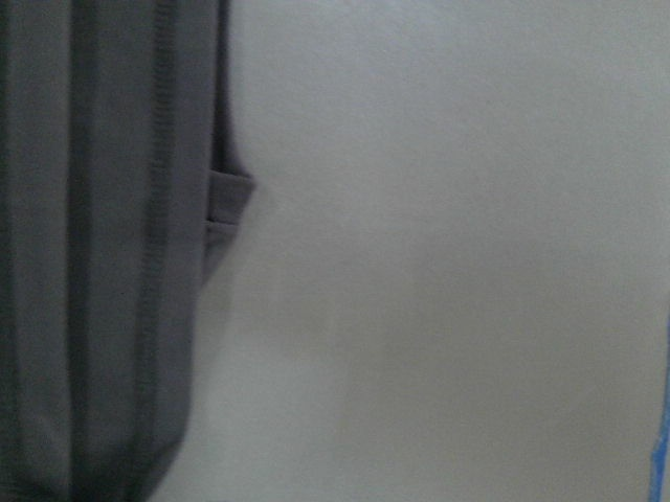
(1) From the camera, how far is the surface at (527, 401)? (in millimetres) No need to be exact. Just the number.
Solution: 226
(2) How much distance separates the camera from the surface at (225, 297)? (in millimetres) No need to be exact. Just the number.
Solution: 193
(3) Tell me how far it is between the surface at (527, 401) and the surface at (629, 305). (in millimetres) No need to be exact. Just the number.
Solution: 70
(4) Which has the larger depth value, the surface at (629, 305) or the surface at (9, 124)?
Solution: surface at (629, 305)
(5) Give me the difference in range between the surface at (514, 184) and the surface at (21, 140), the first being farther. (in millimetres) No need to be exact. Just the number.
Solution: 48
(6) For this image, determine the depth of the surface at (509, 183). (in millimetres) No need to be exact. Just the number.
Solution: 218
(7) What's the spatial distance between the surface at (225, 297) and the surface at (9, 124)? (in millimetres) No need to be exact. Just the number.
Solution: 98
